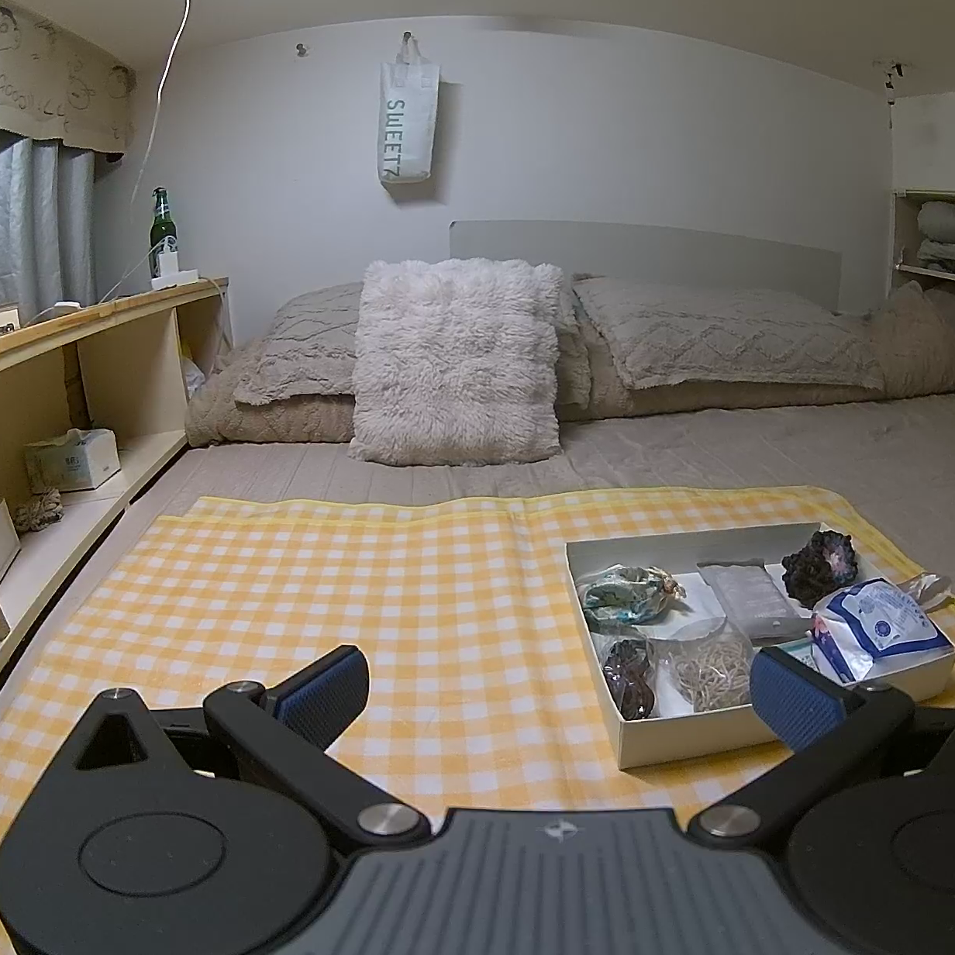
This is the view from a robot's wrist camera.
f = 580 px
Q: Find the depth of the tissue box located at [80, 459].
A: That's 67.6 cm.
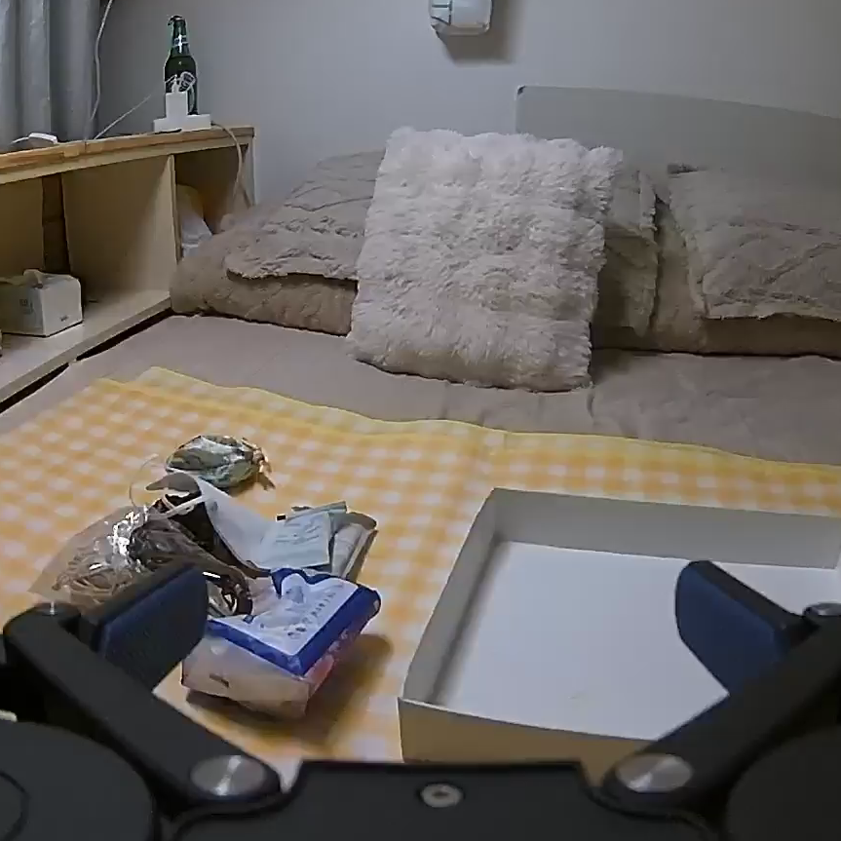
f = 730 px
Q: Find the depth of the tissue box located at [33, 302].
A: That's 95.6 cm.
